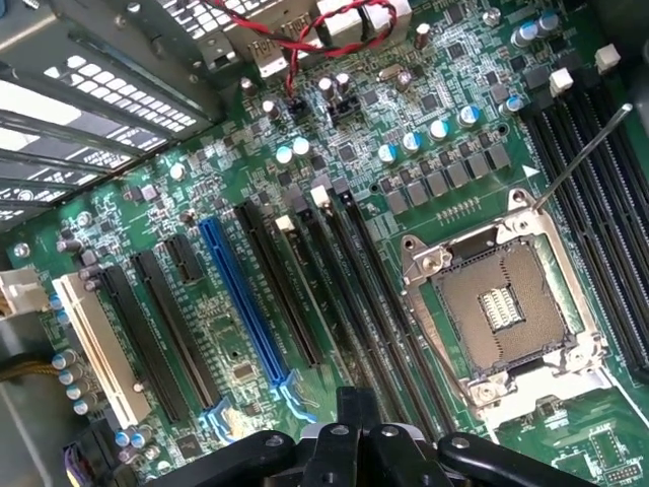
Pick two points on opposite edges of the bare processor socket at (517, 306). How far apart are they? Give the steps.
Physical size ≈ 7.9 cm
Opposite edges: (429, 345), (578, 281)
Apparent size = √((578 − 429)² + (345 − 281)²) = 162 px
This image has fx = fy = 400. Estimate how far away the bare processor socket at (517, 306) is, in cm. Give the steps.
Depth = focal length × physical size ÷ apparent size = 400 × 7.9 ÷ 162 = 19.5 cm
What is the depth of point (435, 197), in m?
0.197
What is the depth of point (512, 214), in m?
0.188
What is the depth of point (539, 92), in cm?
17.1
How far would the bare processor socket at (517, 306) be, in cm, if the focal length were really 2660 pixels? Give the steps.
Depth = focal length × physical size ÷ apparent size = 2660 × 7.9 ÷ 162 = 129.7 cm
